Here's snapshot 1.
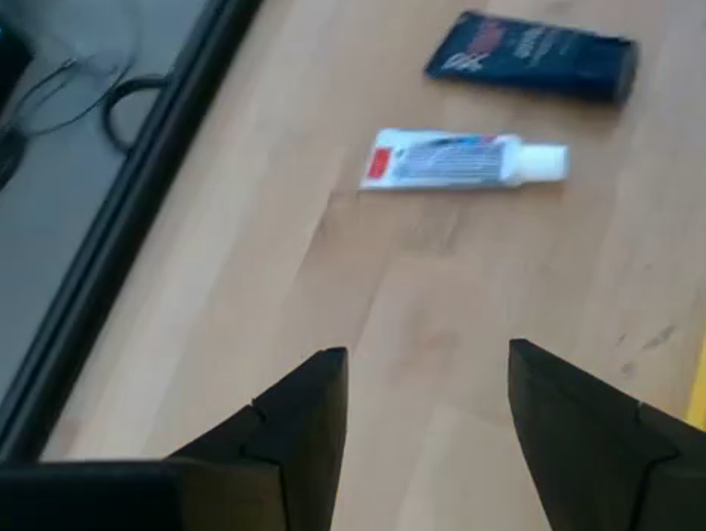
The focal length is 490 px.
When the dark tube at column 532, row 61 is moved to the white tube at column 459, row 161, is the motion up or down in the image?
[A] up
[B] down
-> [B]
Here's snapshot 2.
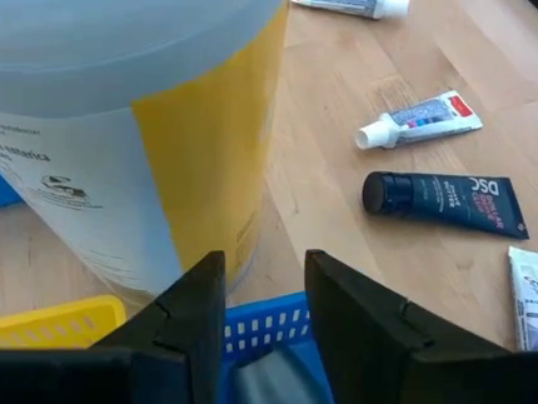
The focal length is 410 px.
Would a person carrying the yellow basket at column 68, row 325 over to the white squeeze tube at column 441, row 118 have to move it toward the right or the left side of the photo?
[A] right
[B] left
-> [A]
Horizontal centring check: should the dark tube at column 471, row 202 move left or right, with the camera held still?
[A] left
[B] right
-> [A]
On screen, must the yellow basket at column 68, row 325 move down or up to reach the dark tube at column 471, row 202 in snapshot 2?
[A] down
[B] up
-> [B]
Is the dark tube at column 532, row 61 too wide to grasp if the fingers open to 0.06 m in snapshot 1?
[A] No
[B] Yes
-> [A]
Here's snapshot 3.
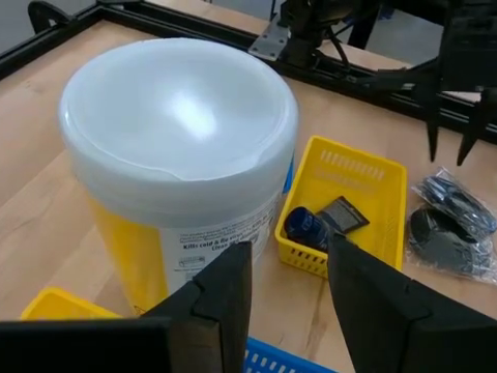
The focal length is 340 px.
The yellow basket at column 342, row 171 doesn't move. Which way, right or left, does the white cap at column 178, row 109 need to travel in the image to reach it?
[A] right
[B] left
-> [A]
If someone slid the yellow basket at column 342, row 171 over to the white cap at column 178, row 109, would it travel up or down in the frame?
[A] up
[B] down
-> [A]
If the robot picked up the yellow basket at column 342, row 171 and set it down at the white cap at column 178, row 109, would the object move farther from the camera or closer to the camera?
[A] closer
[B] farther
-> [A]
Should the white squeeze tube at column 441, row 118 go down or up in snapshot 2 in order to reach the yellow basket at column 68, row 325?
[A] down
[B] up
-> [A]
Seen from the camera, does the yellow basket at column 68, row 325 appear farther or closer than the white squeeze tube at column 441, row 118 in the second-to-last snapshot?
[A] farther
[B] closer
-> [B]
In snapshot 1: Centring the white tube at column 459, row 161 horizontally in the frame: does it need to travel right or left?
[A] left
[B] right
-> [A]
